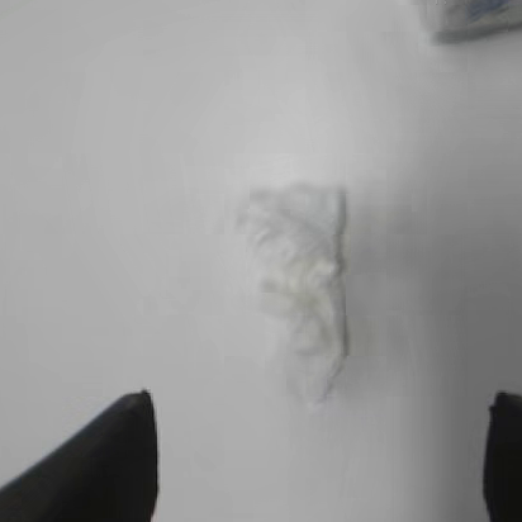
### Let me know the depth of the crumpled tissue at column 299, row 286.
0.260 meters

### left/right distance from the fingertips to the crumpled tissue at column 299, row 286
0.006 meters left

